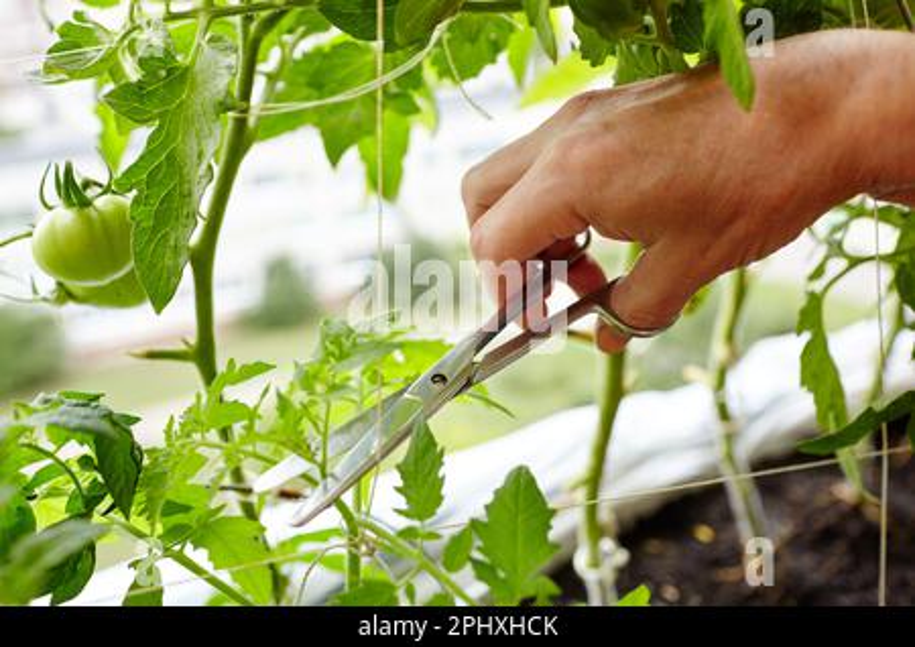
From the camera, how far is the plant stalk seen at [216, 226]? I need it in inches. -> 31.2 inches
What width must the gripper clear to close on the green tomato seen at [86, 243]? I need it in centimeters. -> 4.3 centimeters
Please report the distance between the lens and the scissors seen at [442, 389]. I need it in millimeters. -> 742 millimeters
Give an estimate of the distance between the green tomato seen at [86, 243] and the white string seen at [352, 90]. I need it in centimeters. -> 14.2 centimeters
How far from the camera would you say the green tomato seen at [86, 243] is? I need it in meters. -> 0.738 meters
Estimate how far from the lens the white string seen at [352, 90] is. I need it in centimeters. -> 78.7 centimeters
